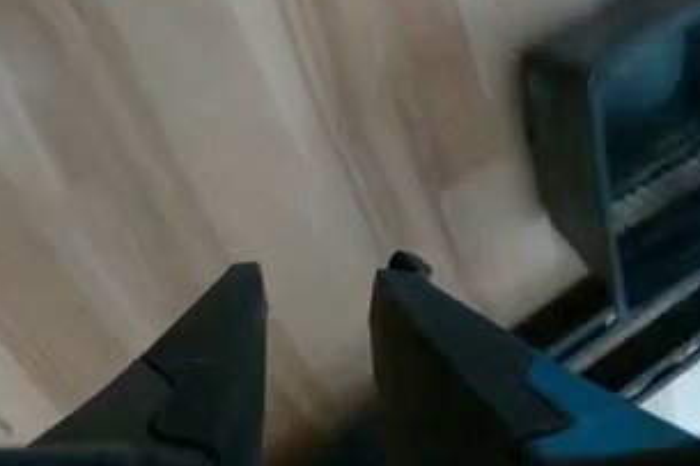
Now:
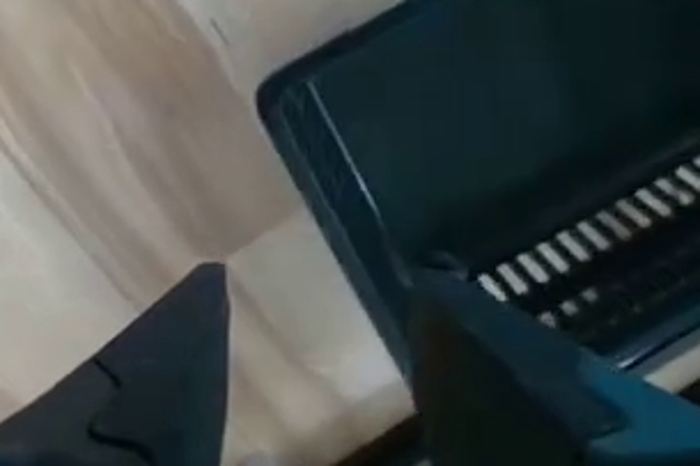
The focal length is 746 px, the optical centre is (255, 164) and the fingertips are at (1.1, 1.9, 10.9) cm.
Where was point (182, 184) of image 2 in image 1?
[425, 132]
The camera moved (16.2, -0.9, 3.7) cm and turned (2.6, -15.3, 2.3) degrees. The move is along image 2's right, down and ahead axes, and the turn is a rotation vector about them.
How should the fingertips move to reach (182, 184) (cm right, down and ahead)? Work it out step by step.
Same point in image 1: (425, 132)
Lens distortion: small
With the camera's turn undone = (425, 132) rotated by (-2.6, 15.3, -2.3) degrees = (653, 153)
Shift in x = 653 - 182 = 471 px
Pixels from centre = 653 - 255 = 398 px
Depth = (focal length × move right - pixels from centre × move ahead) / shift = (746 × 16.2 - 398 × 3.7) / 471 = (12085.2 - 1472.6) / 471 = 10612.6 / 471 = 22.5 cm
Right of the camera = (x - centre x) × depth / focal length = (182 - 255) × 22.5 / 746 = -2.2 cm
Down from the camera = (y - centre y) × depth / focal length = (184 - 164) × 22.5 / 746 = 0.6 cm
Offset = (right, down, depth) - fingertips = (-2.2, 0.6, 22.5) - (1.1, 1.9, 10.9) = (-3.3, -1.3, 11.6) cm
If I closed now, would that point be between the fingertips? no
